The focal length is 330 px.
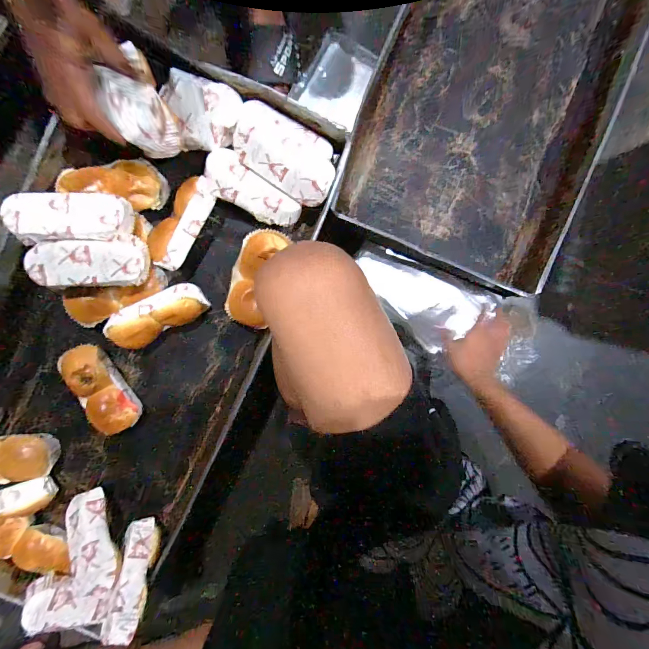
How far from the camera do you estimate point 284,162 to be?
0.432 m

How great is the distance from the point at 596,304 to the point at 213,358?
29.76 inches

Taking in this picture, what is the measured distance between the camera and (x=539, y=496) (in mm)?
369

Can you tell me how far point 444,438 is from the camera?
46.9 centimetres

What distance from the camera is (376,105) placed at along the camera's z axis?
1.939ft

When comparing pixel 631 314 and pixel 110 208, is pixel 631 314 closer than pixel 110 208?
No

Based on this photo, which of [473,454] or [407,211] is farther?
[407,211]

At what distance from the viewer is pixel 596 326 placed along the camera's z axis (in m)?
0.684

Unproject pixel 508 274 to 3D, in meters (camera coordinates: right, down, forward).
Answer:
(0.342, -0.094, 0.621)

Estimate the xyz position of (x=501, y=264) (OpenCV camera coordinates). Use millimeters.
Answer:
(327, -112, 618)

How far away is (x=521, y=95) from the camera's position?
0.625m

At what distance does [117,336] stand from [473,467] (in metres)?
0.529

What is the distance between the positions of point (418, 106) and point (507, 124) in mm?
172

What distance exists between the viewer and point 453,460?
45.3 cm

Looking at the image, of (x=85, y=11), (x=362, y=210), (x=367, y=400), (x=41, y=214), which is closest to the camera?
(x=367, y=400)

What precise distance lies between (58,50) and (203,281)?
0.300 metres

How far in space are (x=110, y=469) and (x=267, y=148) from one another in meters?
0.571

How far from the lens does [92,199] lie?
43.1 centimetres

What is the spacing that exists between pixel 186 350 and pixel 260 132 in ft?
1.140

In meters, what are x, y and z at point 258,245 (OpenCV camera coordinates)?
(-0.095, -0.113, 0.479)

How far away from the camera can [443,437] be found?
18.52 inches

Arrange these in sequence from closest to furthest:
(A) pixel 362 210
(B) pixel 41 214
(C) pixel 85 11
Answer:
(C) pixel 85 11 → (B) pixel 41 214 → (A) pixel 362 210

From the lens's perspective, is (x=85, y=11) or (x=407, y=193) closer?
(x=85, y=11)
